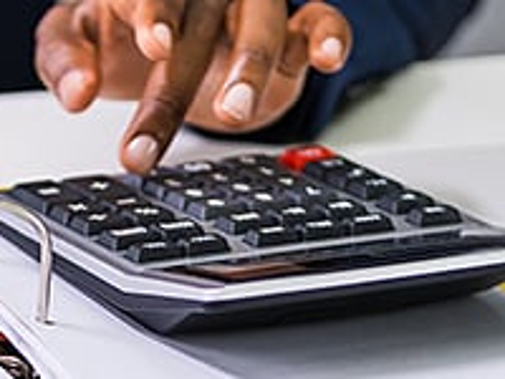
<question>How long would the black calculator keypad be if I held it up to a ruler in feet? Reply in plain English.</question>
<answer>Somewhere around 0.4 ft.</answer>
